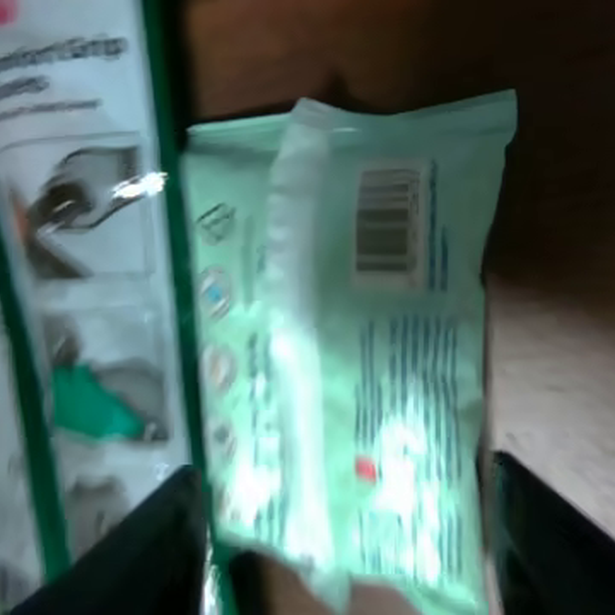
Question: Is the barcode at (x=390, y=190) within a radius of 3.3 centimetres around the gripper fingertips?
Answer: No

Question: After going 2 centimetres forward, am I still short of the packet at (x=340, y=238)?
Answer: Yes

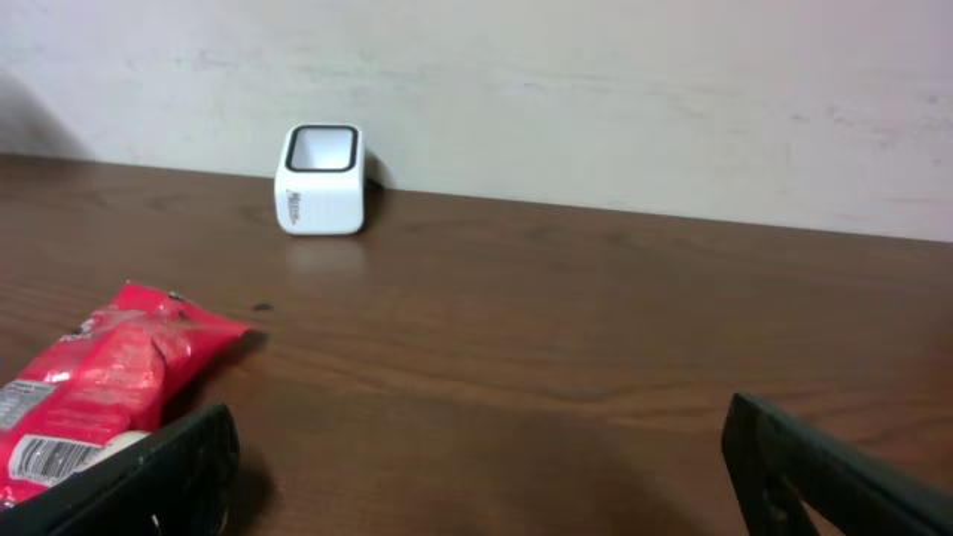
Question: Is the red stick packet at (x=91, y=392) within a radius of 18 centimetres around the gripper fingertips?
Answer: No

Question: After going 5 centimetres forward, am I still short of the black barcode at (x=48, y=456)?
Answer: Yes

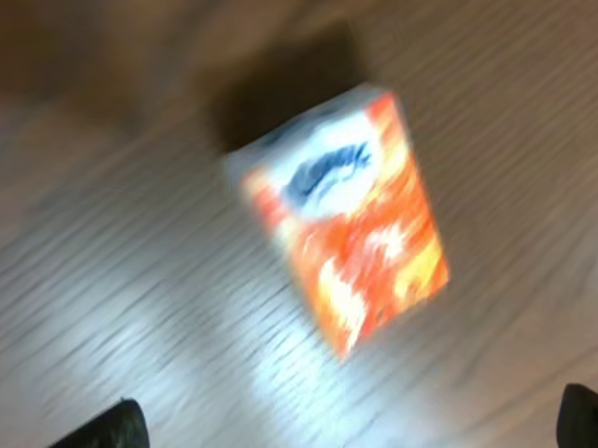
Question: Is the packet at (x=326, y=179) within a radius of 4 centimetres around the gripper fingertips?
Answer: No

